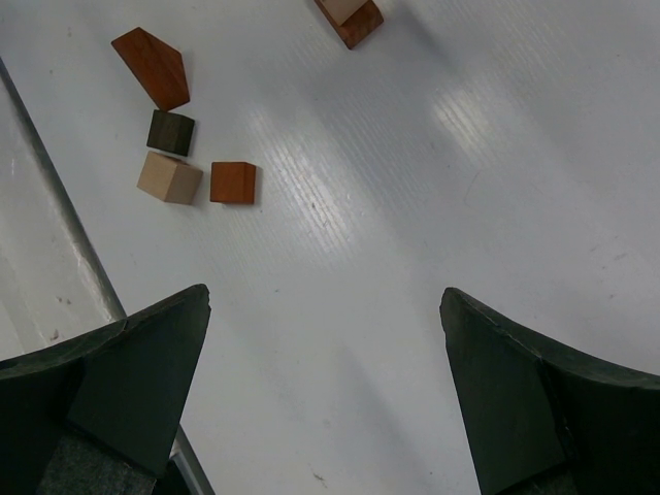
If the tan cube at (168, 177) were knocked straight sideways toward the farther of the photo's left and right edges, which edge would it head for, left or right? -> right
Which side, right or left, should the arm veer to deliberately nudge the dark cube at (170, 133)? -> left
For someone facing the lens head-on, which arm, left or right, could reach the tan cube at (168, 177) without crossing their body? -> right
